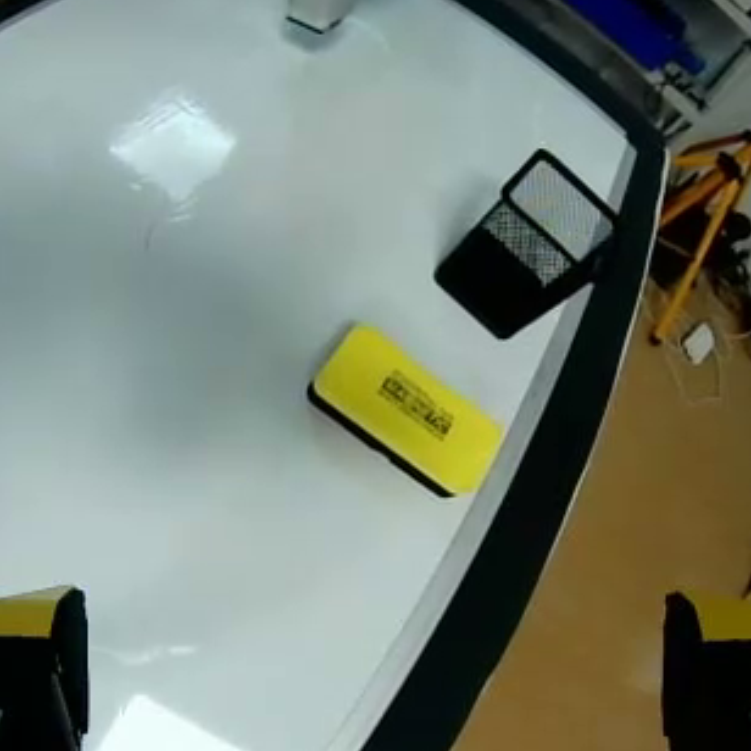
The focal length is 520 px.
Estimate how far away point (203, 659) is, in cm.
22.1
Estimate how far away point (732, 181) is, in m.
1.316
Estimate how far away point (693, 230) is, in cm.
165.4
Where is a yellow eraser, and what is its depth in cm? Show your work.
Position in the image: (371, 388)
Opposite edges: (332, 357), (486, 472)
Apparent size = √((486 − 332)² + (472 − 357)²) = 192 px
True size ≈ 10.9 cm
Depth = focal length × true size ÷ apparent size = 520 × 10.9 ÷ 192 = 29.5 cm
